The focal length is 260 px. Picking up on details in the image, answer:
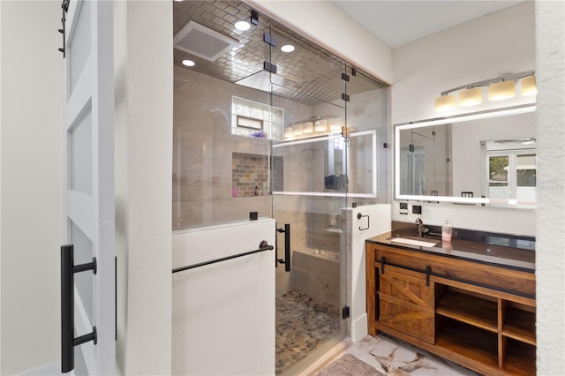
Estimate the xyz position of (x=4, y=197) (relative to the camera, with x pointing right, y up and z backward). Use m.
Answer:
(-1.81, -0.06, -1.67)

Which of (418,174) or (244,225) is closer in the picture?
(244,225)

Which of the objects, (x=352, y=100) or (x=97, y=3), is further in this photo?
(x=352, y=100)

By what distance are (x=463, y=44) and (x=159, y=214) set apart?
2920mm

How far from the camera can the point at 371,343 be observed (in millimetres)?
2262

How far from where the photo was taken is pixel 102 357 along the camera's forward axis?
665 mm

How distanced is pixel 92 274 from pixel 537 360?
1.06 meters

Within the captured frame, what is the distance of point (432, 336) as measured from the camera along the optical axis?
2.01 metres

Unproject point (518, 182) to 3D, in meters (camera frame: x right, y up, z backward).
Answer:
(1.92, 0.05, -2.08)

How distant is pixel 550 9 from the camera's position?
0.31 m

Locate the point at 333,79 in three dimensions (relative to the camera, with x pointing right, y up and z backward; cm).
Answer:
(46, 97, -230)

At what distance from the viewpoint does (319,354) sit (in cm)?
204

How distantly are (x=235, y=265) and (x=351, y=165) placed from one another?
156 centimetres

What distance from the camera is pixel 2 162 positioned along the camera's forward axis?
5.49 ft

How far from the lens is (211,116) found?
144 centimetres

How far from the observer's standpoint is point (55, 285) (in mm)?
1833

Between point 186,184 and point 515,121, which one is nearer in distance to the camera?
point 186,184

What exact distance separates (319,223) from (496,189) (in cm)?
154

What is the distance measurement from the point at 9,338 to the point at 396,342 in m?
2.92

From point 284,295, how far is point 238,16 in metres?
1.89

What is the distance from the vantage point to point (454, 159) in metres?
2.40

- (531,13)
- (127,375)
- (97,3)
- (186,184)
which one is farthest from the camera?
(531,13)

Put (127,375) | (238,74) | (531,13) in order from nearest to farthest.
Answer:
(127,375) → (238,74) → (531,13)
